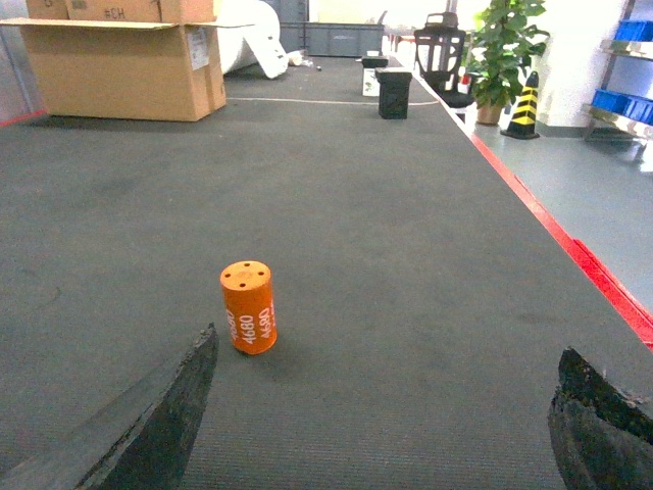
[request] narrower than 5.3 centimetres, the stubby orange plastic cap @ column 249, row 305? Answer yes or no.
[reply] Yes
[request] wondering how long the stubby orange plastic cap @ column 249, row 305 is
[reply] 9.1 centimetres
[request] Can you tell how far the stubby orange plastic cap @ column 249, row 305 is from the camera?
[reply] 35.9 centimetres
